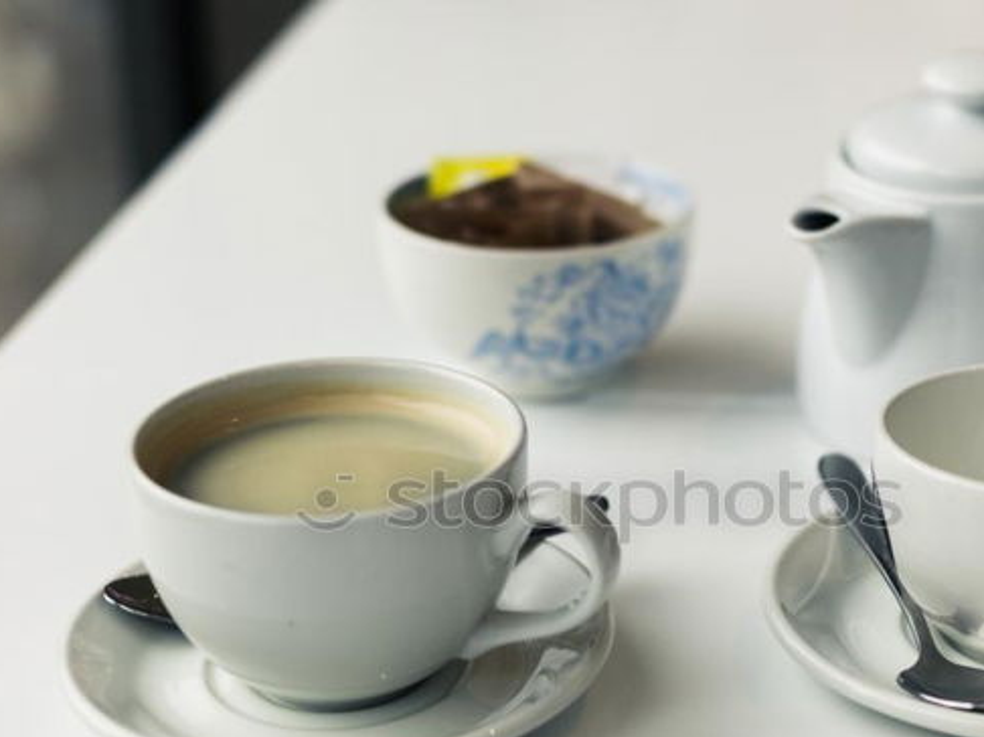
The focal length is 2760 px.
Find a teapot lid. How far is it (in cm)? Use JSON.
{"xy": [976, 130], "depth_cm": 88.3}
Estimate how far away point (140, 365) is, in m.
1.007
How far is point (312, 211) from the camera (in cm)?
116.5
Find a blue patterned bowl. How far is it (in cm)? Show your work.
Position in the image: (545, 288)
Endpoints: (399, 312), (683, 264)
Size in pixels = √((683 − 399)² + (312 − 264)²) = 288 px
Actual size ≈ 9.9 cm
Depth = focal length × actual size ÷ size in pixels = 2760 × 9.9 ÷ 288 = 94.9 cm
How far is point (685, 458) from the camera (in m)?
0.936
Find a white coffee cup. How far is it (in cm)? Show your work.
Position in the image: (355, 565)
Endpoints: (144, 549), (618, 561)
Size in pixels = √((618 − 144)² + (561 − 549)²) = 474 px
Actual size ≈ 12.6 cm
Depth = focal length × actual size ÷ size in pixels = 2760 × 12.6 ÷ 474 = 73.4 cm
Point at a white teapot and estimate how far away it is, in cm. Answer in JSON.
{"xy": [968, 241], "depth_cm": 87.3}
